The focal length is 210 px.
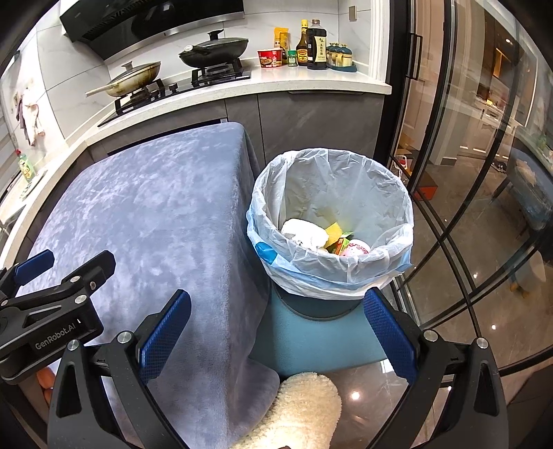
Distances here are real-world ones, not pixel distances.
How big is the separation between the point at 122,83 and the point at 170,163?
70.1 cm

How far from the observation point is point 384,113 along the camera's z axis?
0.720 metres

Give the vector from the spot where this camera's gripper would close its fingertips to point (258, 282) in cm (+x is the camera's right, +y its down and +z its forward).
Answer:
(-3.7, 5.4, 24.8)

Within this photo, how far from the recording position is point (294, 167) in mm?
382

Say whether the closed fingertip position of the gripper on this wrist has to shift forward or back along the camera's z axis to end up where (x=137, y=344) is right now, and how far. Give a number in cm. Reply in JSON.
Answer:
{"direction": "back", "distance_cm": 7.1}

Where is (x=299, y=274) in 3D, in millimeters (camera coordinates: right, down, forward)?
(28, 54, 268)

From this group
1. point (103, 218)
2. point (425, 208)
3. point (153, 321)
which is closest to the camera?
point (153, 321)

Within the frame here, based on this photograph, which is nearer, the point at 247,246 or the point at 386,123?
the point at 247,246

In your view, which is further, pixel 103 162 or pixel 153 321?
pixel 103 162

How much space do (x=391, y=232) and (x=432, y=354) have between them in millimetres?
281

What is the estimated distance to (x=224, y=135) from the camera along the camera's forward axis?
46.7 centimetres

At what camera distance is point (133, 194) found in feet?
1.168

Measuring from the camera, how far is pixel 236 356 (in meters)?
0.208

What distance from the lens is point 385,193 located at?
353 mm

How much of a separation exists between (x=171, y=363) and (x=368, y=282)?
0.260m

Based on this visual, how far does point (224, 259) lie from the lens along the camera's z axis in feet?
0.825

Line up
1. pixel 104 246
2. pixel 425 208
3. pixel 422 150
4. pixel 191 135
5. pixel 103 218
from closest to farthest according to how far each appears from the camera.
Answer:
pixel 104 246 < pixel 103 218 < pixel 191 135 < pixel 422 150 < pixel 425 208

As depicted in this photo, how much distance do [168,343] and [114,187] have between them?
48.7 cm

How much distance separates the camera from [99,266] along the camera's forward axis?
0.104m

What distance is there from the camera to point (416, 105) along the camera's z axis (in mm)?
614

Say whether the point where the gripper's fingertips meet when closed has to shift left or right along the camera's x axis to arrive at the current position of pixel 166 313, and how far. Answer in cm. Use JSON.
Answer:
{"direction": "left", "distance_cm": 5.0}

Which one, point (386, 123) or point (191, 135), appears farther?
point (386, 123)

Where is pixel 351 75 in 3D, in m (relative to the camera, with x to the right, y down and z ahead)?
(0.310, -0.663, 0.687)

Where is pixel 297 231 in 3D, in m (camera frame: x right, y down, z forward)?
(0.035, -0.002, 0.392)

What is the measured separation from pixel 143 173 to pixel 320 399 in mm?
580

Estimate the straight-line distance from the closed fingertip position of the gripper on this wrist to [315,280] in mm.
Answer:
145

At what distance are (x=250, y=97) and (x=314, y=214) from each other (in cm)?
49.8
